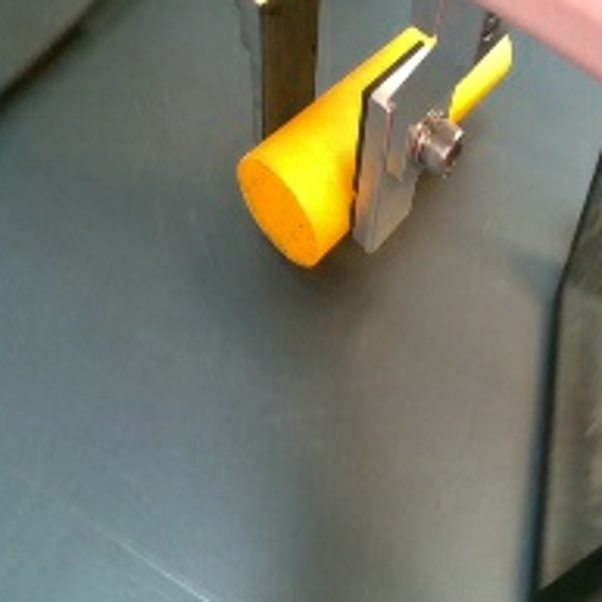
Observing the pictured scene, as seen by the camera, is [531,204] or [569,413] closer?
[569,413]

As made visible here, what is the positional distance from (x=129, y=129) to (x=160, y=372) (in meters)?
0.083

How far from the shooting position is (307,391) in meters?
0.139

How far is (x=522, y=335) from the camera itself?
14.9 cm

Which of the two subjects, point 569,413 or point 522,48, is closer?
point 569,413

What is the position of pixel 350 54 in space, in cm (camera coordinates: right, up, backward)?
(2.2, 8.1, -21.1)

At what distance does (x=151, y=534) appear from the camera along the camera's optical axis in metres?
0.120

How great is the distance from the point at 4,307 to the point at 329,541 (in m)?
0.109

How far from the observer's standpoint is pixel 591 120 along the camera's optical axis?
7.75 inches

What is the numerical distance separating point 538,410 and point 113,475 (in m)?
0.116

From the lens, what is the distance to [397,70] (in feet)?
0.342

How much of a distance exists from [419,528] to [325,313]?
0.053 meters

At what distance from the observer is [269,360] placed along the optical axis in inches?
5.61

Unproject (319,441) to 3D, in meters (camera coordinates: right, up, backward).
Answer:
(0.005, -0.028, -0.132)

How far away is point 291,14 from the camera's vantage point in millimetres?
127

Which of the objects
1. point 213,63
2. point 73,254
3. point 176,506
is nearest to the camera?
point 176,506

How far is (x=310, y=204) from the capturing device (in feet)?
0.418

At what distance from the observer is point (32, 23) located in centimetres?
19.0

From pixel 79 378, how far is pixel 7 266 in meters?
0.043

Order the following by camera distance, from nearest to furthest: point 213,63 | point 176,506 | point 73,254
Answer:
1. point 176,506
2. point 73,254
3. point 213,63

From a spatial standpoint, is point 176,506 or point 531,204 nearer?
point 176,506

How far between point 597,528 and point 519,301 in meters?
0.055

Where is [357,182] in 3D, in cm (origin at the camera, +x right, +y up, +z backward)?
(1.4, 2.3, -12.3)
